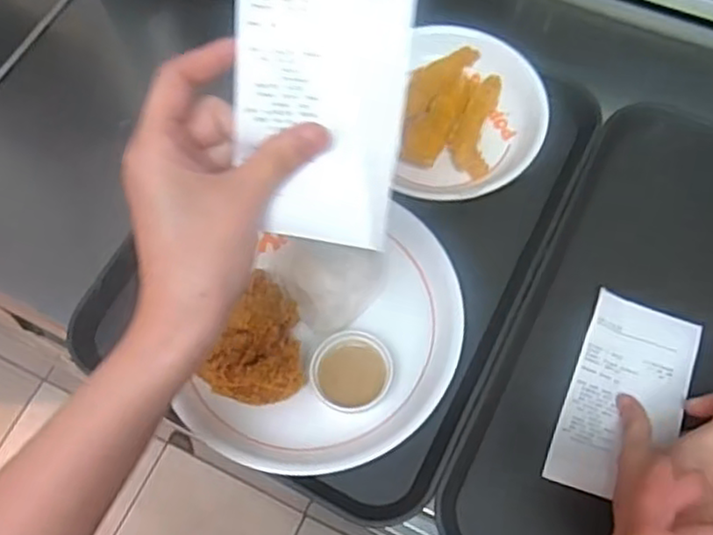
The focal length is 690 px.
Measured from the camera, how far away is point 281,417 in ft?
1.649

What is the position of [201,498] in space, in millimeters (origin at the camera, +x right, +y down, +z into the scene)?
(-288, 429, 1286)

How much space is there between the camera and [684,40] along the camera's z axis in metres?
0.659

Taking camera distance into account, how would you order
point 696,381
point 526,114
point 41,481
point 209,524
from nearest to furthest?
point 41,481 < point 696,381 < point 526,114 < point 209,524

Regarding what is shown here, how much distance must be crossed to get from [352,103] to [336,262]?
20.0 cm

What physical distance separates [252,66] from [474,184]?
0.944 ft

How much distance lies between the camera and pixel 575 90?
0.593m

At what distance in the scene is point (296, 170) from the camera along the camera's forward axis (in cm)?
32.0

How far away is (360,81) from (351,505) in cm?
29.2

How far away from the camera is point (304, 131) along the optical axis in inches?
12.09

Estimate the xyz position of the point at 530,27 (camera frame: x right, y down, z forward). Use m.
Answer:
(0.178, -0.246, 0.711)

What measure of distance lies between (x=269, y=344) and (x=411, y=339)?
10.4 cm

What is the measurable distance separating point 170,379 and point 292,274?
212 millimetres

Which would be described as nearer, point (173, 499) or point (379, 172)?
point (379, 172)

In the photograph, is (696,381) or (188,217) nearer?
(188,217)

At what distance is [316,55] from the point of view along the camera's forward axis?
30.9 cm

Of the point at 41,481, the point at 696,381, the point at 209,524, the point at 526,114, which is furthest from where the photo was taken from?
the point at 209,524

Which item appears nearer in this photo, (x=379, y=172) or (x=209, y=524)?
(x=379, y=172)

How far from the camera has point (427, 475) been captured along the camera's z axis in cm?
47.7

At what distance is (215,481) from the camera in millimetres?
1289

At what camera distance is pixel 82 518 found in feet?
1.006

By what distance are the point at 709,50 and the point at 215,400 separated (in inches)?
22.10

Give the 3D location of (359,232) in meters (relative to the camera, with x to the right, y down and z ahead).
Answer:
(0.001, -0.016, 0.323)
